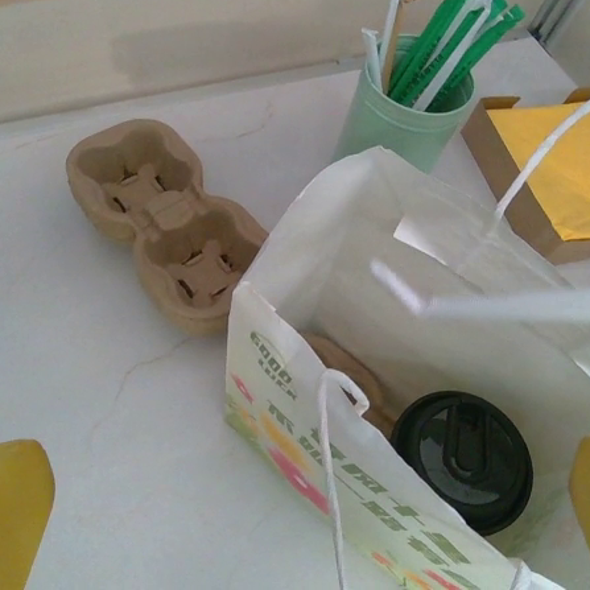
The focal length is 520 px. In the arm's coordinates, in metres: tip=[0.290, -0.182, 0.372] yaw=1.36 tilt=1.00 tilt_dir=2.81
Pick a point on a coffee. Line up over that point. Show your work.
Coffee: pixel (465, 458)
Where the gripper would land: (227, 555)
Offset right in the picture ≈ 0.134 m
Offset up in the picture ≈ 0.046 m
Picture right, in the arm's axes = (cos(yaw), sin(yaw)) = (cos(1.36), sin(1.36)) = (0.209, 0.978)
Picture up, in the arm's axes = (-sin(yaw), cos(yaw)) = (-0.978, 0.209)
Move = offset right × picture right + offset up × picture up = 0.134 × (0.209, 0.978) + 0.046 × (-0.978, 0.209) = (-0.017, 0.141) m
New position = tip + move = (0.290, -0.182) + (-0.017, 0.141) = (0.273, -0.041) m
Distance to move = √((-0.017)² + 0.141²) = 0.142 m
Lined up to begin with (within 0.02 m)? 0.142 ≥ 0.02, so no
